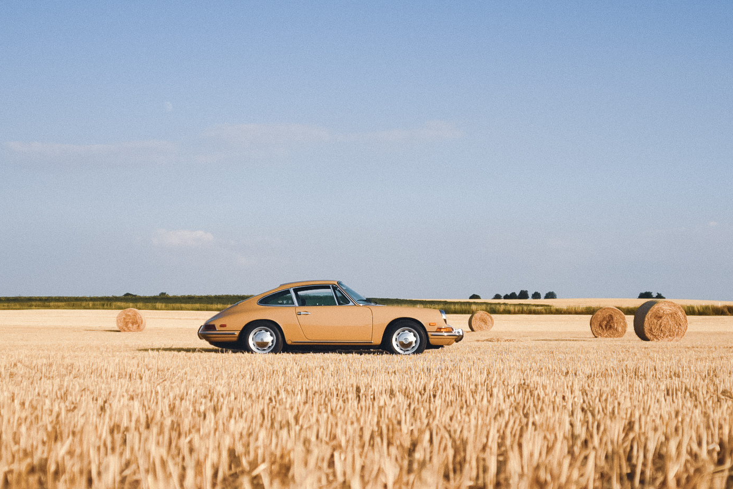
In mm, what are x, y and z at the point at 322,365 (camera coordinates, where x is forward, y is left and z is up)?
(10384, 580, -1644)

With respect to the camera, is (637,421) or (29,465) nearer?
(29,465)

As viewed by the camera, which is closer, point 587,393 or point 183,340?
point 587,393

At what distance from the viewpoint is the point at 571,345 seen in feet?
60.2

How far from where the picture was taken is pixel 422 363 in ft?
34.9

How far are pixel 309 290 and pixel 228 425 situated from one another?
1061 centimetres

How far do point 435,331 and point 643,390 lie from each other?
27.4ft

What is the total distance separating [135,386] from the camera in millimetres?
6788

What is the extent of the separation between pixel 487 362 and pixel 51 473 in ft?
26.9

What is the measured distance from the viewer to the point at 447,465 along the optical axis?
145 inches

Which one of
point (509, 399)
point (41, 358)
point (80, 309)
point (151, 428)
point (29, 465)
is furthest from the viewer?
point (80, 309)

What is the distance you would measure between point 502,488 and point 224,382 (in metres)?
4.40

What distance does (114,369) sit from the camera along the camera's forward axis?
8936 millimetres

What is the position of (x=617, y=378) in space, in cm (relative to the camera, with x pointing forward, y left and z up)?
(809, -265, -143)

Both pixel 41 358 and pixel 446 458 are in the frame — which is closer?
pixel 446 458

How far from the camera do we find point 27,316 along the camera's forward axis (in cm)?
4113

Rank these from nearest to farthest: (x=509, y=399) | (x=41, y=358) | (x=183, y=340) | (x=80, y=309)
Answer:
(x=509, y=399)
(x=41, y=358)
(x=183, y=340)
(x=80, y=309)

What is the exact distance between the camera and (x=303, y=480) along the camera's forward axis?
2.96 m

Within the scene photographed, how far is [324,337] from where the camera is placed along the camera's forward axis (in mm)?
14786

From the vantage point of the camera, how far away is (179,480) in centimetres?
320

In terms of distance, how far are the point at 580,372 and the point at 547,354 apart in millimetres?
4934

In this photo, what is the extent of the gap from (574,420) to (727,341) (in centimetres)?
1859

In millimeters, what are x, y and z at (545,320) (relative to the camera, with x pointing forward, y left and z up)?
(43045, -10021, -4377)
